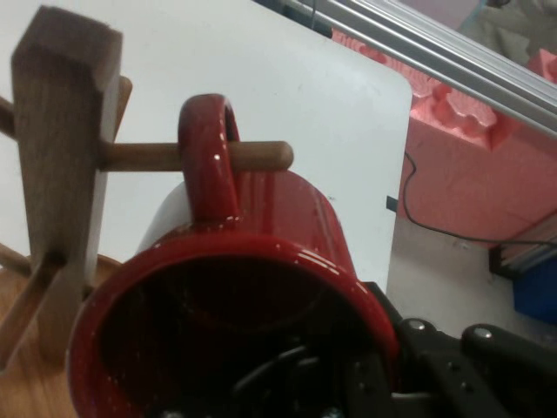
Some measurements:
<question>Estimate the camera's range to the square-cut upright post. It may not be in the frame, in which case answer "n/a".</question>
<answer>15.0 cm.</answer>
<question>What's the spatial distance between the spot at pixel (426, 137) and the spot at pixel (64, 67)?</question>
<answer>103.3 cm.</answer>
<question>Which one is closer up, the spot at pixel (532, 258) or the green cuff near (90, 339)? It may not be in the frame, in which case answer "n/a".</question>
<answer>n/a</answer>
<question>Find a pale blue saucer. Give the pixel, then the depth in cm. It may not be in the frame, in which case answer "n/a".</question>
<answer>n/a</answer>
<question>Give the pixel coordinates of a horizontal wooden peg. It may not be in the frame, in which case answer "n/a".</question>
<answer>(253, 156)</answer>
